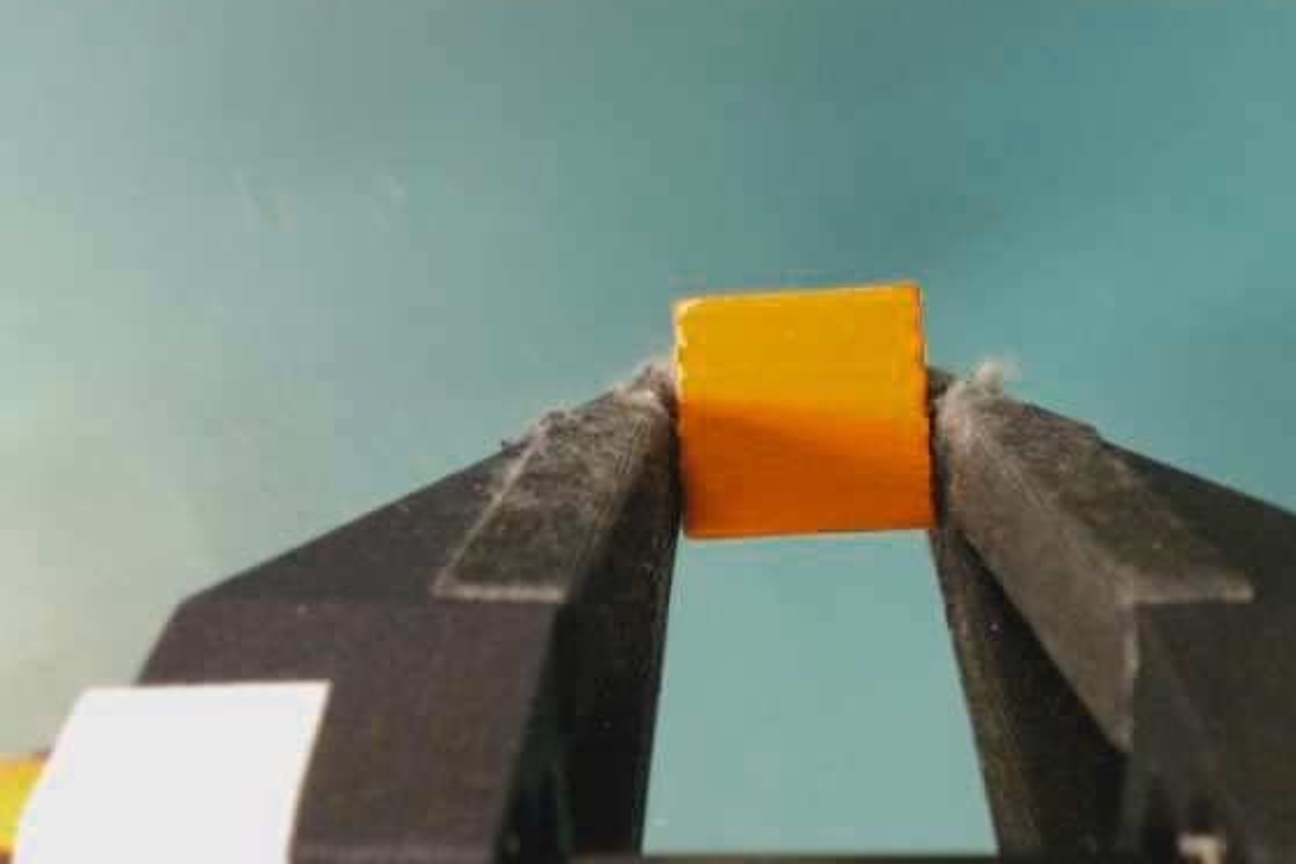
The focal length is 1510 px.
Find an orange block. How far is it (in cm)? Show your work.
Position in the image: (802, 386)
Edges: (681, 419), (927, 405)
Span in the image = sqrt((927 - 681)^2 + (419 - 405)^2) = 246 px
Real span ≈ 2.2 cm
Depth = focal length * real span / span in the image = 1510 * 2.2 / 246 = 13.5 cm
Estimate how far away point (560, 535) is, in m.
0.102
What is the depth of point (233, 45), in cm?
25.1
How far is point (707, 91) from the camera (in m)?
0.248
